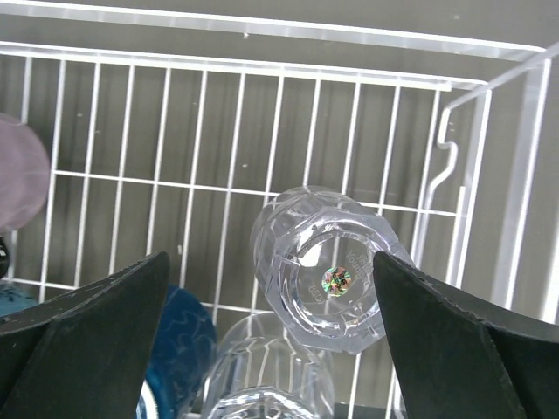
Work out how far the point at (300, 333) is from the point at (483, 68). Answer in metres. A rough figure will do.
roughly 0.25 m
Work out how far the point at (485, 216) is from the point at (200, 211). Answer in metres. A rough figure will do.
roughly 0.23 m
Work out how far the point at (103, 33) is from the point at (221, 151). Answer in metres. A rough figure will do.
roughly 0.14 m
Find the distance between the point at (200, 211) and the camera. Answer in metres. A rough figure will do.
roughly 0.29 m
